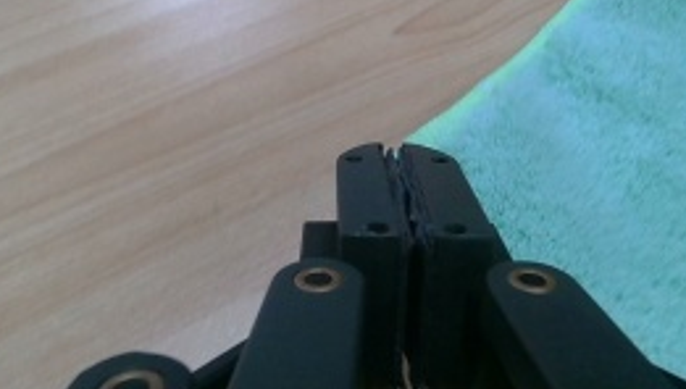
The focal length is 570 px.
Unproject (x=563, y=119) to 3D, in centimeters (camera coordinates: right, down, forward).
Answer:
(6.8, -2.3, 17.3)

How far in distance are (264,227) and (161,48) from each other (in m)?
0.073

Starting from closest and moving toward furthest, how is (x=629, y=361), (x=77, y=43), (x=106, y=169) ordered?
(x=629, y=361) < (x=106, y=169) < (x=77, y=43)

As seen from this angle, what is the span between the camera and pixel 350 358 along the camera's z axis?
64 millimetres

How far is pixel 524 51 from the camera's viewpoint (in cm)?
18.8

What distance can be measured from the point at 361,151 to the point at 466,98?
0.193ft

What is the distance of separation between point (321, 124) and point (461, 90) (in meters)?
0.046

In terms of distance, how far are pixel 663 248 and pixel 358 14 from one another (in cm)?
11.9

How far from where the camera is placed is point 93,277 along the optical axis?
144 mm

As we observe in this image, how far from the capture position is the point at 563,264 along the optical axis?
144 mm

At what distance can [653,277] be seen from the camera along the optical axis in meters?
0.149

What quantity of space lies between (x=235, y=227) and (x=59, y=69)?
80 mm

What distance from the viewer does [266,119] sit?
0.170m

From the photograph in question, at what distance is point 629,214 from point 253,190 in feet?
0.345

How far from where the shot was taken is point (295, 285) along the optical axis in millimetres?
78

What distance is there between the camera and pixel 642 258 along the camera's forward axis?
15.1 centimetres

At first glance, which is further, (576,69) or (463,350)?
(576,69)

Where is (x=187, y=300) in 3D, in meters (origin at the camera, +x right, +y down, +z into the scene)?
(-0.038, 0.026, 0.141)

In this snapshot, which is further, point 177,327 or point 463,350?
point 177,327

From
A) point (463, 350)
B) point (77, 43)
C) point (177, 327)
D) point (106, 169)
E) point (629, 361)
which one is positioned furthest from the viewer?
point (77, 43)

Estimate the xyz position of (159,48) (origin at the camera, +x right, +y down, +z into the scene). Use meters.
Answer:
(-0.058, -0.046, 0.183)

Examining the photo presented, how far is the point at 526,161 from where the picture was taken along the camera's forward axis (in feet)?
0.542

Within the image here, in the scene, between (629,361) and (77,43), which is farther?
(77,43)
